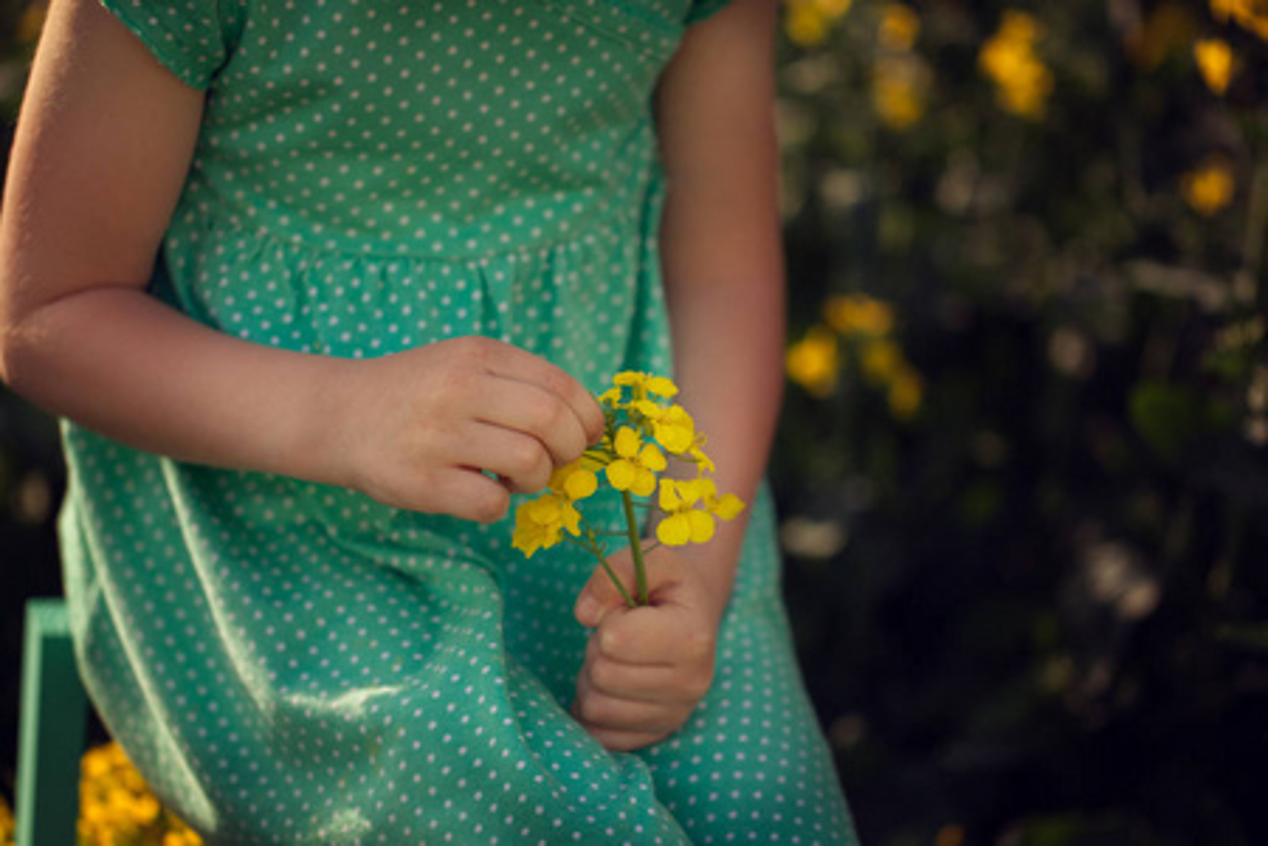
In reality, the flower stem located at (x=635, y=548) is 0.4 cm wide.
